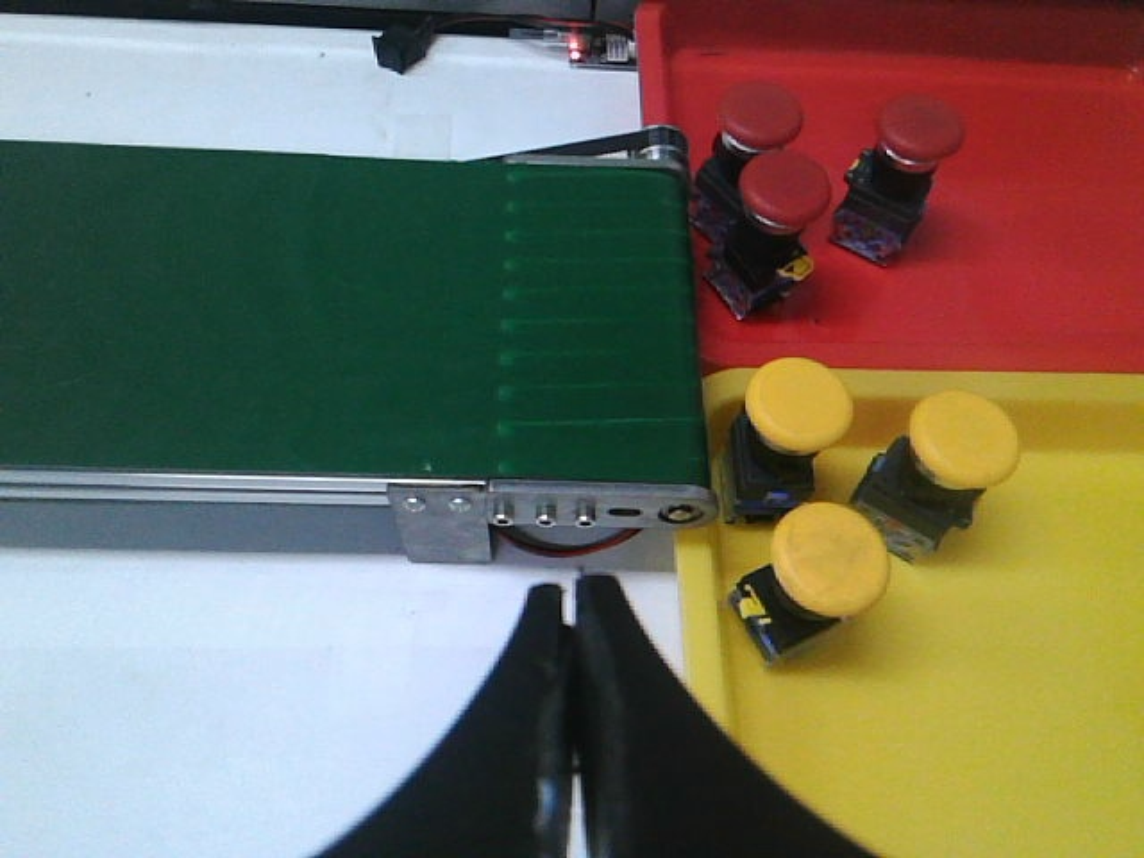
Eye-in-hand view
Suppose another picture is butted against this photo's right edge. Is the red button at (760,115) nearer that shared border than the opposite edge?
Yes
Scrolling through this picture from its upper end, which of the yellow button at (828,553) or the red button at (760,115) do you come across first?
The red button
